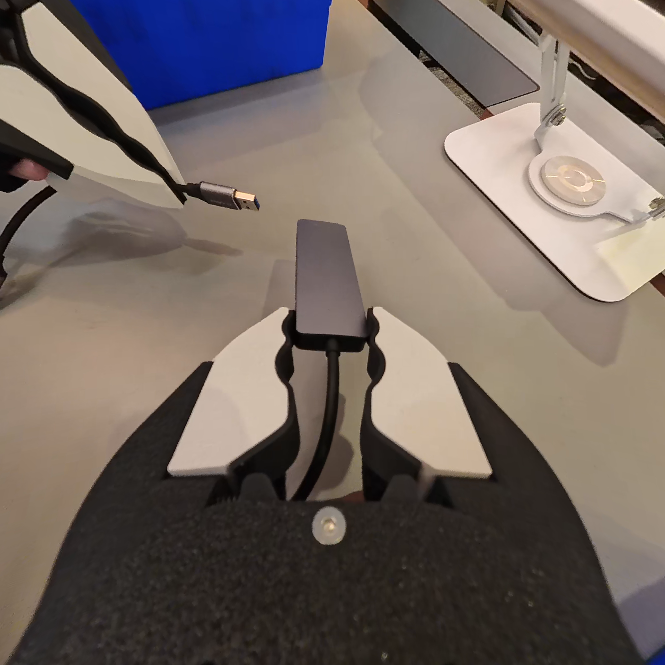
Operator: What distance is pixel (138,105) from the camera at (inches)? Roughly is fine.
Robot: Around 6 inches.
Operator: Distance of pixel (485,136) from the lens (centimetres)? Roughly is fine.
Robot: Looks like 30 centimetres.
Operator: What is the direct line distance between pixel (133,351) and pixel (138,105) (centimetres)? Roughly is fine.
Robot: My estimate is 15 centimetres.
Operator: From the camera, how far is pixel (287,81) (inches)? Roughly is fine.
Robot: Somewhere near 12 inches.
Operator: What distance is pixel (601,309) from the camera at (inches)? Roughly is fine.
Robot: Close to 9 inches.
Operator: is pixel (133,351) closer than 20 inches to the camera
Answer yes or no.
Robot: Yes
